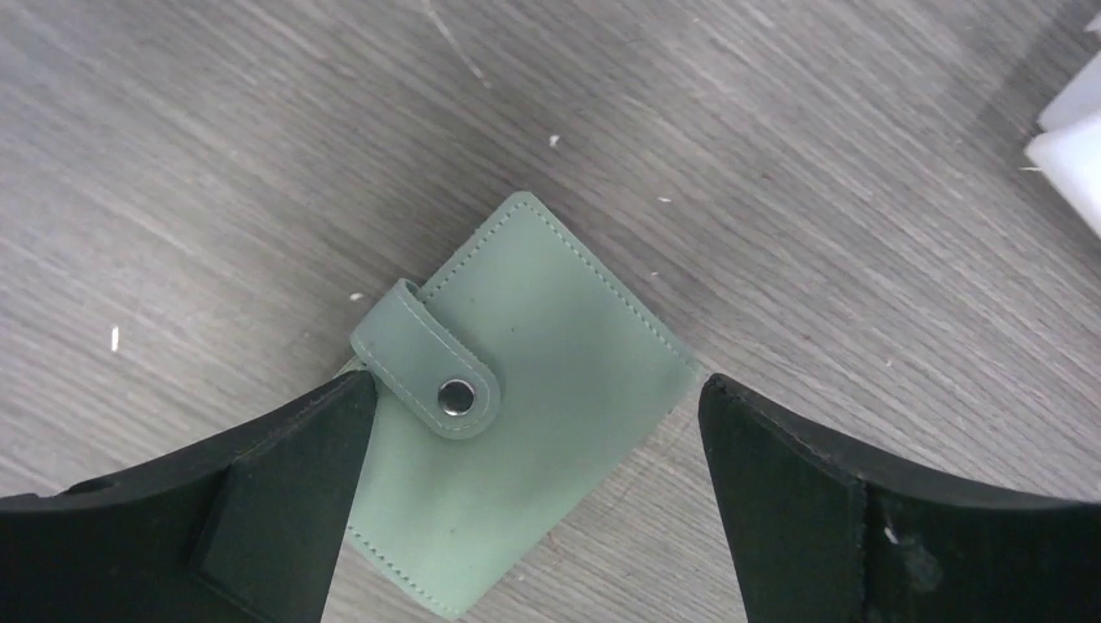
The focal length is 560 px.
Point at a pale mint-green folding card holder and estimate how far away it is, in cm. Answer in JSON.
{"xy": [525, 331], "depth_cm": 15.1}
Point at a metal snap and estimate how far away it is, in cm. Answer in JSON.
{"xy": [456, 392], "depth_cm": 14.9}
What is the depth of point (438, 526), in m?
0.160
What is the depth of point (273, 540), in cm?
9.7
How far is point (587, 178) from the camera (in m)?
0.163
